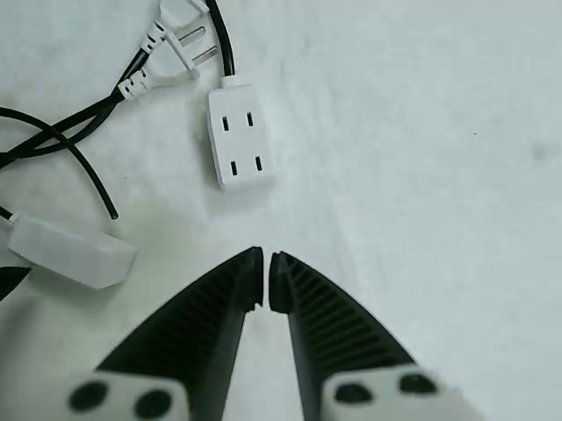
How wide should I open the fingers to get around the four-slot outlet? No need to be exact. Answer: 27 millimetres.
Let me know the depth of the plain-sided block. No need to be exact. Answer: 187 millimetres.
